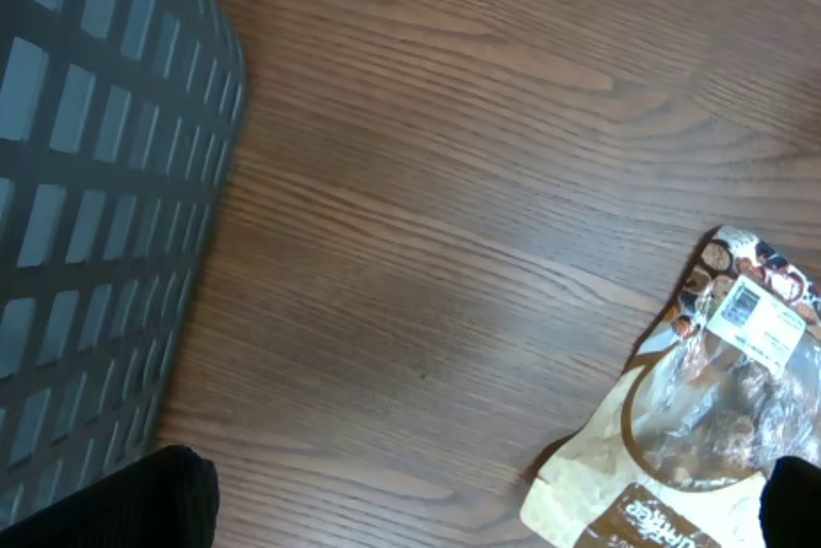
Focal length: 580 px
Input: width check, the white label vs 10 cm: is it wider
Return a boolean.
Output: false
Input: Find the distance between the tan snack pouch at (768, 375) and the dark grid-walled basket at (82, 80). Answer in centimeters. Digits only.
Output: 36.0
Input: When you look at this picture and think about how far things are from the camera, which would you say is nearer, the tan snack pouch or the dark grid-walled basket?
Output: dark grid-walled basket
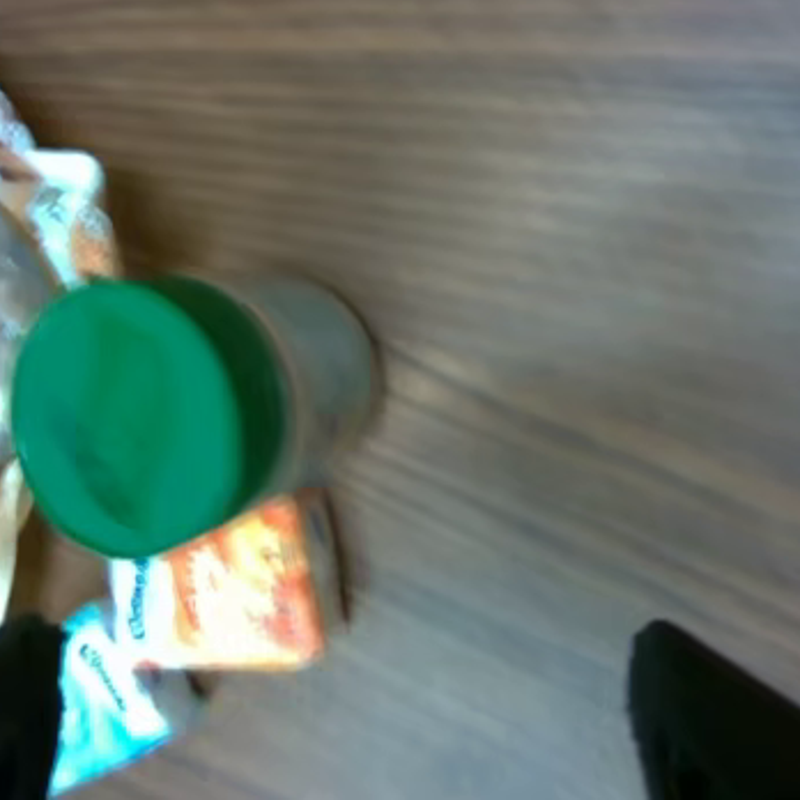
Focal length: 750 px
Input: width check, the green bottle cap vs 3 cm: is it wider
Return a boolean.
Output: true
